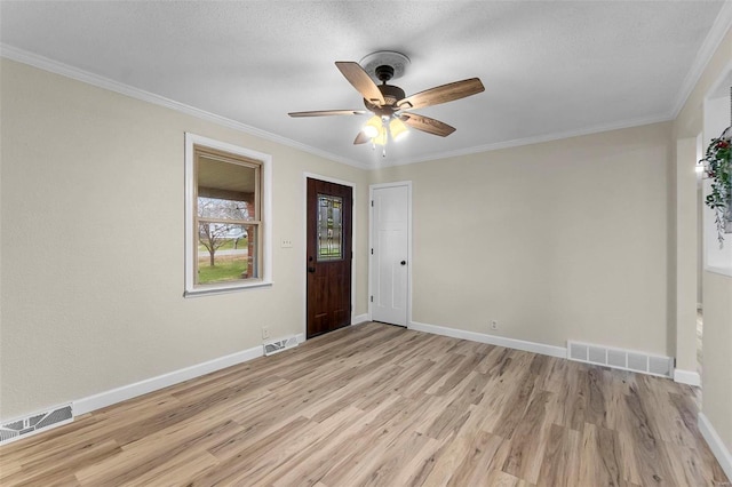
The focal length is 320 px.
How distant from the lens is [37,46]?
2086 mm

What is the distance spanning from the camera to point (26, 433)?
84.9 inches

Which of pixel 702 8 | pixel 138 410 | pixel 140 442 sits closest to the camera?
pixel 702 8

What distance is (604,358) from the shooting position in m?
3.39

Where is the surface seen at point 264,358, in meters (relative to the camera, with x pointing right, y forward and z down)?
(-1.13, 3.60, 1.29)

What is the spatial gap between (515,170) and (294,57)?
2945 mm

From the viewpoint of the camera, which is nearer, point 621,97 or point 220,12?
point 220,12

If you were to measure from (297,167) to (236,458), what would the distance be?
3142mm

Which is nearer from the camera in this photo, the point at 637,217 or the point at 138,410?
the point at 138,410

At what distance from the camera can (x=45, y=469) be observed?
1857 millimetres

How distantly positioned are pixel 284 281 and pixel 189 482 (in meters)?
2.36

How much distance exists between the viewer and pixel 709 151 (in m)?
2.00

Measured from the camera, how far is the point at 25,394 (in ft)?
7.20

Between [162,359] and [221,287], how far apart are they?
2.61 feet

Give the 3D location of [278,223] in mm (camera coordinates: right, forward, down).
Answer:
(-1056, 3881, -242)

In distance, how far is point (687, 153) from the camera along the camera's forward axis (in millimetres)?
2979

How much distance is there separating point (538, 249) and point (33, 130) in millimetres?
4686

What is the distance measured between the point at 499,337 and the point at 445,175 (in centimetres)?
226

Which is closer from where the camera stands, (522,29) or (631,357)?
(522,29)

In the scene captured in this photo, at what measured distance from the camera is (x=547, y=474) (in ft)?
5.98

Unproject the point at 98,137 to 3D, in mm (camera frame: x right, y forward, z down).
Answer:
(-2095, 2521, -830)

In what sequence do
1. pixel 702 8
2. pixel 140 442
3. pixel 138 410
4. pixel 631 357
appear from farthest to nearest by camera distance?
1. pixel 631 357
2. pixel 138 410
3. pixel 140 442
4. pixel 702 8

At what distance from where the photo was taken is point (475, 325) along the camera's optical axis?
13.9 ft
